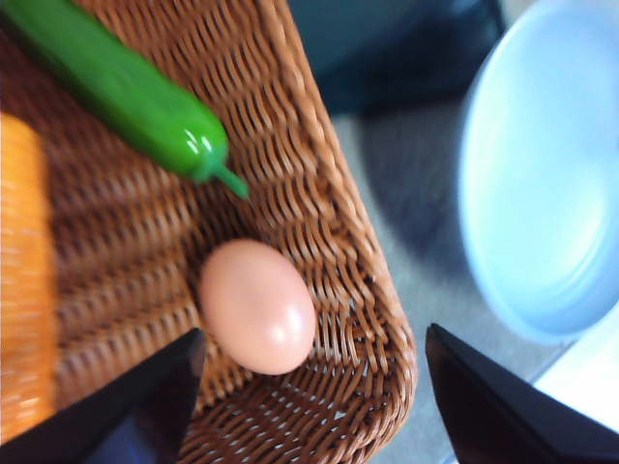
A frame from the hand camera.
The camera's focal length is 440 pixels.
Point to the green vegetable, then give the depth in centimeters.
[125, 93], 17.0 cm

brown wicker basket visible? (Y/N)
Y

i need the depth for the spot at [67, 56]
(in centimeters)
Estimated at 16.7 cm.

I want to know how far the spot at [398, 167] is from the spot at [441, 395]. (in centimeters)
I'd say 19.9 cm.

